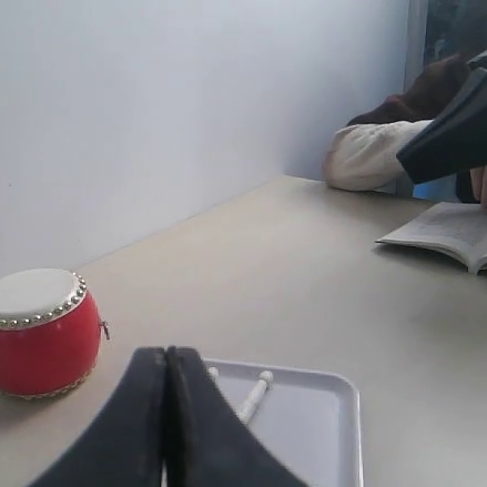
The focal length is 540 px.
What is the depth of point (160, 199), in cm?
95.6
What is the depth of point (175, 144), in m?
0.944
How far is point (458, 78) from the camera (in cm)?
98.3
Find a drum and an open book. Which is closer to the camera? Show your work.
Drum: at (33, 330), depth ≈ 53.4 cm
Open book: at (466, 233), depth ≈ 77.3 cm
Compare the depths: 53.4 < 77.3
Closer to the camera: drum
